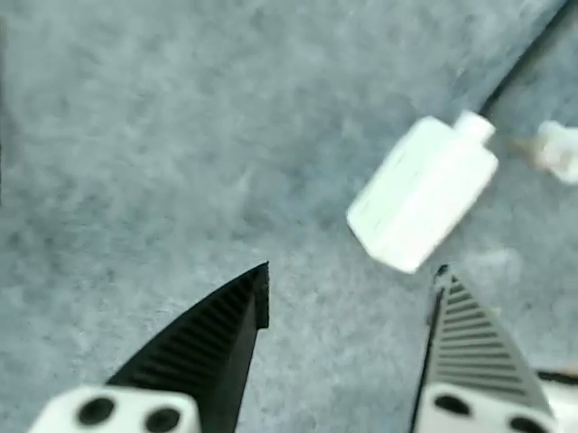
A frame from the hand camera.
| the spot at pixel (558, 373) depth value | 21.7 cm |
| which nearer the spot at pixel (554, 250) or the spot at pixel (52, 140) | the spot at pixel (52, 140) |
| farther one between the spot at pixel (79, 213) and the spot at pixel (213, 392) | the spot at pixel (79, 213) |
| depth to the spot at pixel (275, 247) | 16.8 cm |
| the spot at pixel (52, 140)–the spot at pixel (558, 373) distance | 26.2 cm |
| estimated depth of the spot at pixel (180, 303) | 18.0 cm |
